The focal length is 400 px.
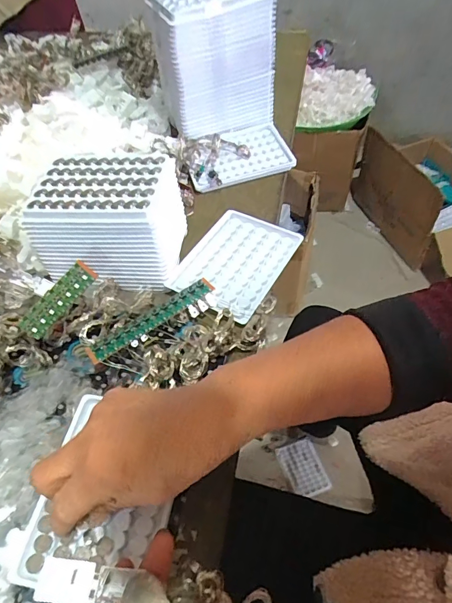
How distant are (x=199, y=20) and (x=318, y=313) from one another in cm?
43.7

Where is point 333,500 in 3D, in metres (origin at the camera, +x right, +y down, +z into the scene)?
(0.246, 0.456, 0.896)

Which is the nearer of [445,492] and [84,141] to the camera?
[445,492]

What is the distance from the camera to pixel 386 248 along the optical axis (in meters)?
1.360

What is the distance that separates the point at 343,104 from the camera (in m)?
1.299

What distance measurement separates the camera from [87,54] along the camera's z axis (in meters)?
0.636

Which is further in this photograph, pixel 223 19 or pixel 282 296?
pixel 282 296

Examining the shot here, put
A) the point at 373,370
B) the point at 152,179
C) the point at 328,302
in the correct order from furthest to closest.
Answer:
the point at 328,302 → the point at 152,179 → the point at 373,370

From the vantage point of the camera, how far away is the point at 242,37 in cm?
47.5

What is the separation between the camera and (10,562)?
26.0 centimetres

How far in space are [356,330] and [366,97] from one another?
125.5 centimetres

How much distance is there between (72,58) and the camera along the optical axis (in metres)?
0.633

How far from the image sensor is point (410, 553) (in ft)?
1.011

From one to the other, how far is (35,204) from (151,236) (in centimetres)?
11.3

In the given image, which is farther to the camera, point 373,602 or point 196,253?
point 196,253

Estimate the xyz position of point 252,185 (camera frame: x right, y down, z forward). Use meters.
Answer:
(0.032, -0.142, 0.490)

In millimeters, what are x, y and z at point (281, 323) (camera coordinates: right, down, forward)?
(164, 66, 1179)

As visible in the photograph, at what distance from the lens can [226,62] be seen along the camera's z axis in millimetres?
479

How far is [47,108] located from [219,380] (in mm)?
433

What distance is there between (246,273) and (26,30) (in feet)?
2.716

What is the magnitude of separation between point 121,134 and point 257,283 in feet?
0.879

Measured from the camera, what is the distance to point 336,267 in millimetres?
1320

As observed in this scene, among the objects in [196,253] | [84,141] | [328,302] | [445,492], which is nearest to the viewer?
[445,492]
